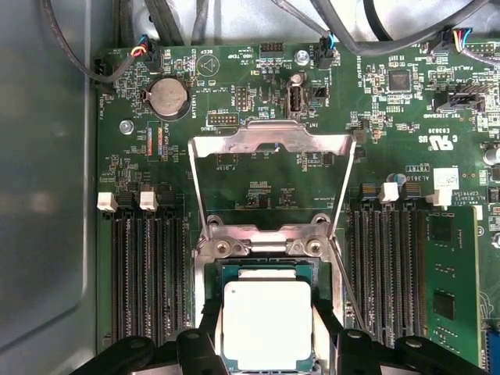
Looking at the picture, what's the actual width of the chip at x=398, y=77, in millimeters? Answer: 11 mm or so.
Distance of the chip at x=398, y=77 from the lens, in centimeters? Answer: I'd estimate 16.4 cm.
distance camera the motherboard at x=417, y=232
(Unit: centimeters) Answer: 15.5 cm or so.
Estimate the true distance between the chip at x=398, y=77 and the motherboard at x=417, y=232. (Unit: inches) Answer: The distance is about 3.2 in.
